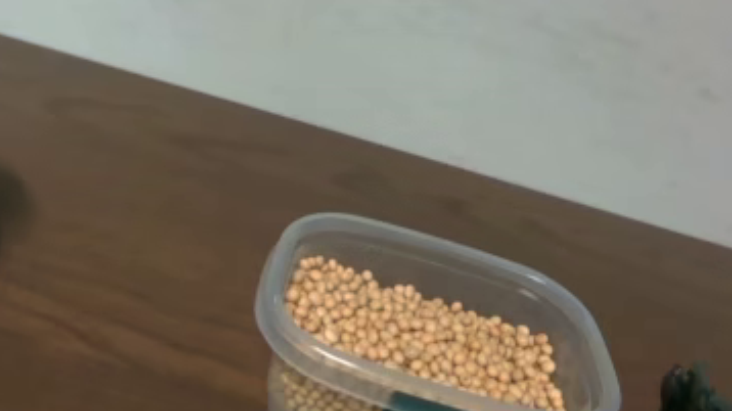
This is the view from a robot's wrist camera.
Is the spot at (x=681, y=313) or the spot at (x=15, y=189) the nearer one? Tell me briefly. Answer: Should be the spot at (x=15, y=189).
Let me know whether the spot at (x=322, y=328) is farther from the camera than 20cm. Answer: yes
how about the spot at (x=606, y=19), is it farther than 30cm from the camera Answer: yes
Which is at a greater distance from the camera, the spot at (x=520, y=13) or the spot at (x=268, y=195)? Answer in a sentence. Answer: It would be the spot at (x=520, y=13).
